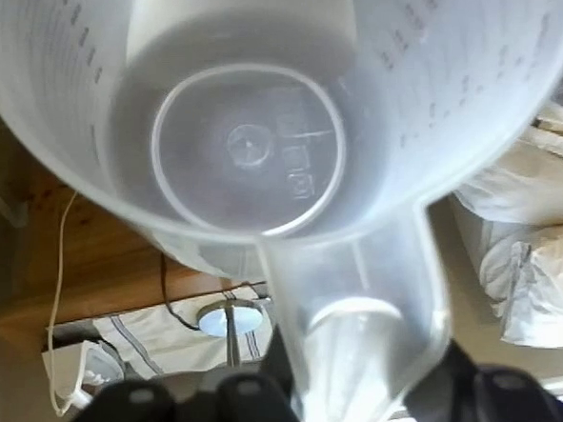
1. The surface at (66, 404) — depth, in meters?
About 1.315 m
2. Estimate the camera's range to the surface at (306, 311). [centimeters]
About 14.7 cm
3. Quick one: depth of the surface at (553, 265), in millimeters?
About 1230 mm
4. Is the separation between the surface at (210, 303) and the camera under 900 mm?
Nope
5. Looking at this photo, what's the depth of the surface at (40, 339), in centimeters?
About 135.5 cm
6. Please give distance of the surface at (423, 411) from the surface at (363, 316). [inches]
About 0.9 in
